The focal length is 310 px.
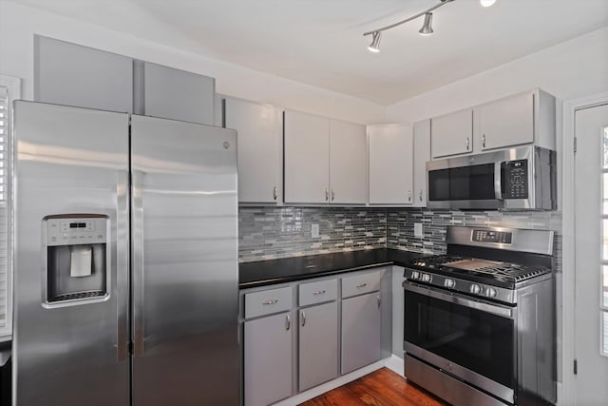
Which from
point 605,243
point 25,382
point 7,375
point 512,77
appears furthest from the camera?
point 512,77

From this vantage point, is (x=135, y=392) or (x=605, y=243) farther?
(x=605, y=243)

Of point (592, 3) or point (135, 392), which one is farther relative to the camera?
point (592, 3)

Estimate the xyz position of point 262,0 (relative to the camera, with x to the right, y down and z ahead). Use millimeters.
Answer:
(-226, -1108, 1704)

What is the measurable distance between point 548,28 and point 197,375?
289cm

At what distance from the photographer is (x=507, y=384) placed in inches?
71.8

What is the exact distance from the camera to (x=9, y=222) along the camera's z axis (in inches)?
69.2

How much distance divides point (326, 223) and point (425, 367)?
1.43m

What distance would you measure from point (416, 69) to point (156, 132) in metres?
2.09

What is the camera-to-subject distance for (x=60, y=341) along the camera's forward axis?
130cm

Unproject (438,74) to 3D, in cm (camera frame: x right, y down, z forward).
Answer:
(115, -109, 265)

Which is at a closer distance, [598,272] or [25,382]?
[25,382]

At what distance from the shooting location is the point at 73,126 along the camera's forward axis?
133 cm

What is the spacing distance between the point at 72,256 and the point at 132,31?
154 cm

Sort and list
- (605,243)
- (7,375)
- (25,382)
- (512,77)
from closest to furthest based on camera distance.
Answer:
1. (25,382)
2. (7,375)
3. (605,243)
4. (512,77)

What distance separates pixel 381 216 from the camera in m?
3.47

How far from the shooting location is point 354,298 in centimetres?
245

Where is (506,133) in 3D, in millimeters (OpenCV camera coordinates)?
(1397, -478, 2143)

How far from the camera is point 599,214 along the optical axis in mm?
1961

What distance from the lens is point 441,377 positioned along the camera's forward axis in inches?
86.7

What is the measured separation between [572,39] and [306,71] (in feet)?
6.10

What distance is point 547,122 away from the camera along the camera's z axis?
2.08m

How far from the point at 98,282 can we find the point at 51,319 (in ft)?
0.67
